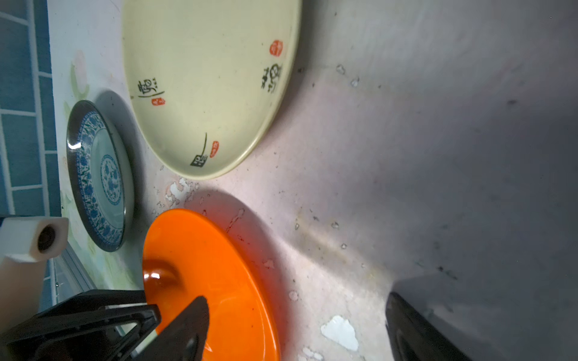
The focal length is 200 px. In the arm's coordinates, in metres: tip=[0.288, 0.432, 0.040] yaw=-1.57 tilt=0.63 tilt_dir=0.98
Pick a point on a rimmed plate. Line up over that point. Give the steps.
Rimmed plate: pixel (99, 167)
Where the gripper would land: (314, 278)
Error right in the picture: about -0.278 m
Error up in the picture: about 0.051 m
Picture right, in the arm's axes = (cos(yaw), sin(yaw)) = (cos(-1.57), sin(-1.57)) = (0.001, -1.000)
Picture up, in the arm's axes = (-sin(yaw), cos(yaw)) = (1.000, 0.001)
Move = error right * picture right + error up * picture up = -0.278 * (0.001, -1.000) + 0.051 * (1.000, 0.001) = (0.051, 0.278) m
Goal = tip + move = (0.288, 0.432) + (0.051, 0.278) = (0.339, 0.710) m
Distance to move = sqrt(0.051^2 + 0.278^2) = 0.283 m
Lined up before the move (within 0.02 m)? 0.283 >= 0.02, so no
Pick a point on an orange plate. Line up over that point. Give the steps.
Orange plate: pixel (193, 263)
Where the gripper would land: (314, 278)
Error right in the picture: about -0.101 m
Error up in the picture: about -0.016 m (measured in the arm's xy plane; from this camera angle, the point appears above the landing spot)
Picture right, in the arm's axes = (cos(yaw), sin(yaw)) = (cos(-1.57), sin(-1.57)) = (0.001, -1.000)
Picture up, in the arm's axes = (-sin(yaw), cos(yaw)) = (1.000, 0.001)
Move = error right * picture right + error up * picture up = -0.101 * (0.001, -1.000) + (-0.016) * (1.000, 0.001) = (-0.016, 0.101) m
Goal = tip + move = (0.288, 0.432) + (-0.016, 0.101) = (0.272, 0.533) m
Distance to move = sqrt((-0.016)^2 + 0.101^2) = 0.102 m
Lined up before the move (within 0.02 m)? 0.102 >= 0.02, so no
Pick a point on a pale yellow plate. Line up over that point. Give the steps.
Pale yellow plate: pixel (209, 53)
Where the gripper would land: (314, 278)
Error right in the picture: about -0.071 m
Error up in the picture: about 0.123 m
Picture right, in the arm's axes = (cos(yaw), sin(yaw)) = (cos(-1.57), sin(-1.57)) = (0.001, -1.000)
Picture up, in the arm's axes = (-sin(yaw), cos(yaw)) = (1.000, 0.001)
Move = error right * picture right + error up * picture up = -0.071 * (0.001, -1.000) + 0.123 * (1.000, 0.001) = (0.123, 0.071) m
Goal = tip + move = (0.288, 0.432) + (0.123, 0.071) = (0.411, 0.503) m
Distance to move = sqrt(0.123^2 + 0.071^2) = 0.142 m
Lined up before the move (within 0.02 m)? 0.142 >= 0.02, so no
